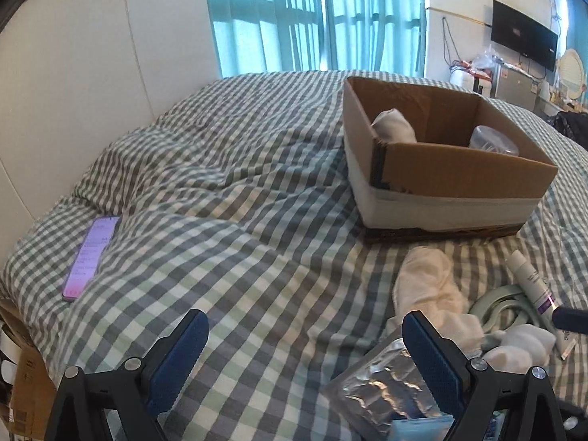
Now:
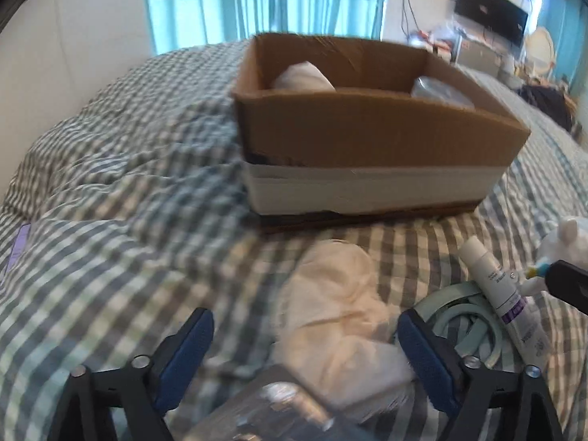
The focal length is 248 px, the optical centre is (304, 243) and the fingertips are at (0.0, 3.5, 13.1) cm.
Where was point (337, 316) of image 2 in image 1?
[435, 296]
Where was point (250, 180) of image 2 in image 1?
[369, 200]
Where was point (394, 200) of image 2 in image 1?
[463, 222]
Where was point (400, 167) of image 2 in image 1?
[470, 198]
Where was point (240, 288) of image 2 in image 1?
[359, 281]
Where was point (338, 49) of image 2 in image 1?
[411, 95]
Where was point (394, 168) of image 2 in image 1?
[466, 199]
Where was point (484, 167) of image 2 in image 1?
[524, 200]
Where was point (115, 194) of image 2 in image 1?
[229, 199]
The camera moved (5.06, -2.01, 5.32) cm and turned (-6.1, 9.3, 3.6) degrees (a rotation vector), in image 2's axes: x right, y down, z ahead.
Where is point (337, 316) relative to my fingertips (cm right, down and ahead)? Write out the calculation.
In image 1: (435, 296)
Lens distortion: significant, but it mostly cancels in the depth
Without the rotation = (435, 296) rotated by (6.1, -9.3, -3.6) degrees = (388, 260)
Parallax in y = 260 - 316 = -56 px
Pixels from centre = 260 - 243 = 17 px
Depth = (focal length * move down - pixels from centre * move ahead) / parallax = (248 * (-2.01) - 17 * 5.32) / (-56) = (-498.48 - 90.44) / (-56) = -588.92 / (-56) = 10.5 cm
Right of the camera ~ 1.5 cm
Down from the camera ~ 3.2 cm
Offset = (right, down, depth) - fingertips = (1.5, 3.2, 10.5) - (0.0, 3.5, 13.1) = (1.5, -0.3, -2.6) cm
Between the fingers? yes
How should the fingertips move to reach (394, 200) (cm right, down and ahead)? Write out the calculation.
In image 1: (463, 222)
Lens distortion: too large to triangulate
Depth by eye ~ 16.4 cm
Right of the camera ~ 6.3 cm
Down from the camera ~ -3.0 cm
Offset = (right, down, depth) - fingertips = (6.3, -3.0, 16.4) - (0.0, 3.5, 13.1) = (6.3, -6.5, 3.3) cm
Between the fingers? no
